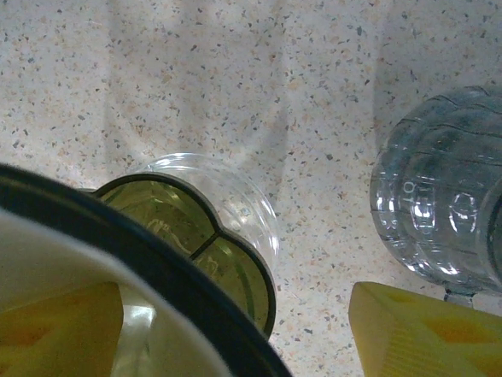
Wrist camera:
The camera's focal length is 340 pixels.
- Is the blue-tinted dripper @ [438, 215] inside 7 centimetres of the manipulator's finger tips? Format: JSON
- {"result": false}
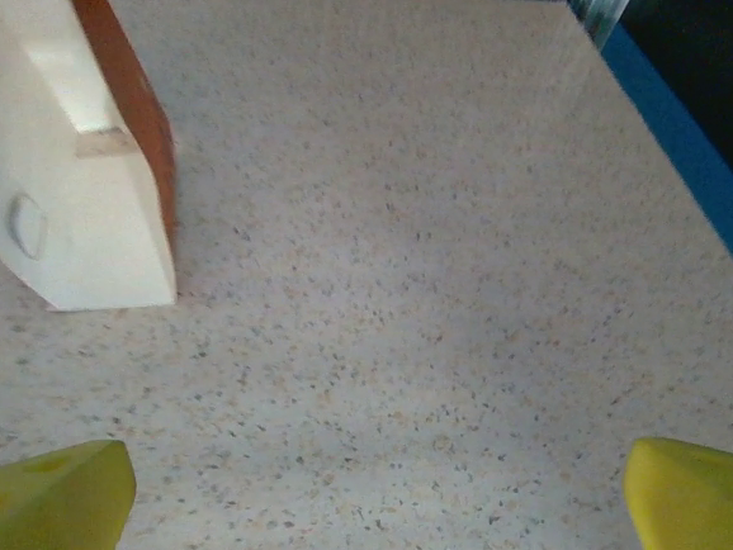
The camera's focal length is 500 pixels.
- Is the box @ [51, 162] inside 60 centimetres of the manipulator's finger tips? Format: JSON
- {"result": true}
